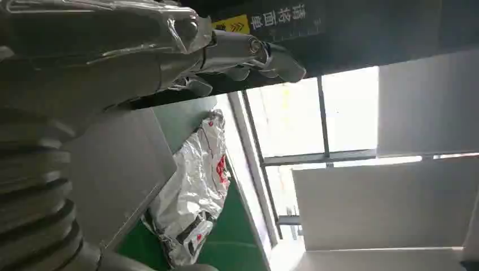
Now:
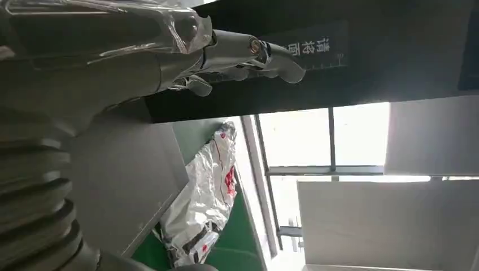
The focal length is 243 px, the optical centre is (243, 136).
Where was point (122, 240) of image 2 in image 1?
[107, 230]
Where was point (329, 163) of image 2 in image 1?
[322, 150]
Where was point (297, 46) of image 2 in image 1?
[273, 14]
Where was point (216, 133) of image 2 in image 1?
[203, 121]
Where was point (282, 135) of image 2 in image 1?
[274, 125]
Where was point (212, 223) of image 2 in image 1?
[206, 213]
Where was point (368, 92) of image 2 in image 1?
[348, 58]
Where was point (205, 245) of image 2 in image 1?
[199, 234]
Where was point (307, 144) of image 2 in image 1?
[300, 133]
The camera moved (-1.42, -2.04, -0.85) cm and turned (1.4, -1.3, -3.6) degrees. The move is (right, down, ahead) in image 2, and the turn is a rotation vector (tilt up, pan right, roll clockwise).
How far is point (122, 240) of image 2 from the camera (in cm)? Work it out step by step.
Match in image 1: (107, 230)
Lens distortion: small
Without the rotation = (107, 230) rotated by (-1.4, 1.3, 3.6) degrees = (107, 227)
Disparity in x = 107 − 122 = -15 px
Pixels from centre = 107 − 243 = -136 px
Depth = (focal length × move right − pixels from centre × move ahead) ÷ disparity = (243 × (-1.42) − (-136) × (-0.85)) ÷ (-15) = (-345.06 − 115.6) ÷ (-15) = -460.66 ÷ (-15) = 30.7 cm
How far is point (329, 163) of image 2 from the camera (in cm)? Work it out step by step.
Match in image 1: (322, 150)
Lens distortion: small
Without the rotation = (322, 150) rotated by (-1.4, 1.3, 3.6) degrees = (327, 161)
Disparity in x = 327 − 329 = -2 px, too small to triangulate
Estimated depth ≈ 288.3 cm
